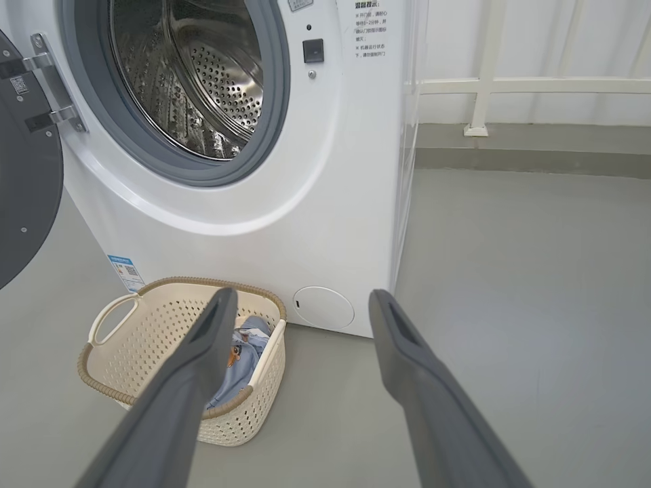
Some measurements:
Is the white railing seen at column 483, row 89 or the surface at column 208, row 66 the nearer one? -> The surface at column 208, row 66 is in front.
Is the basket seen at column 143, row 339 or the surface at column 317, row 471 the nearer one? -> The surface at column 317, row 471 is in front.
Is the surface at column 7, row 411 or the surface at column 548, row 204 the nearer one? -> The surface at column 7, row 411 is in front.
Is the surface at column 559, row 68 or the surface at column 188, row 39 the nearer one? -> The surface at column 188, row 39 is in front.
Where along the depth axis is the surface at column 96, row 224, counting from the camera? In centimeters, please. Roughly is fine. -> Maybe 60cm.
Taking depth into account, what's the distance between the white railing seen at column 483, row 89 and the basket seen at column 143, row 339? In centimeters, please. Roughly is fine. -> ~105cm
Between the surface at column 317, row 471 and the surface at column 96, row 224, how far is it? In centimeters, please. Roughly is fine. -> It comes to 56cm.
